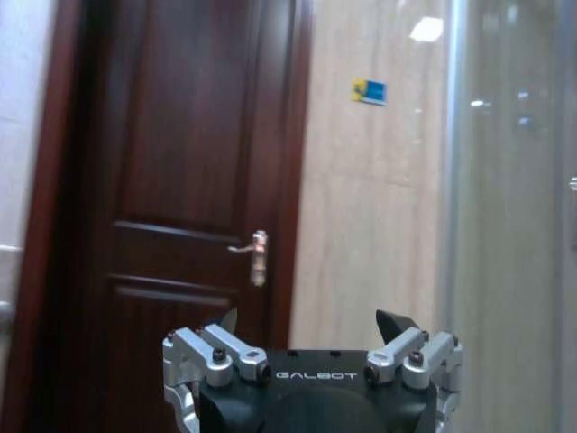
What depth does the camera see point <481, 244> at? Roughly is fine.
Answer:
96 centimeters
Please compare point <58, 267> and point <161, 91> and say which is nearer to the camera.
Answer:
Point <58, 267>
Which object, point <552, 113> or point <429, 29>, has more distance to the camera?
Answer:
Point <429, 29>
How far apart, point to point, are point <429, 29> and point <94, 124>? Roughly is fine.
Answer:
127 centimeters
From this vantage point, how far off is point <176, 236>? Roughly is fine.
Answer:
105 centimeters
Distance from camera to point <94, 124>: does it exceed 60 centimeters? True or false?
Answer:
True
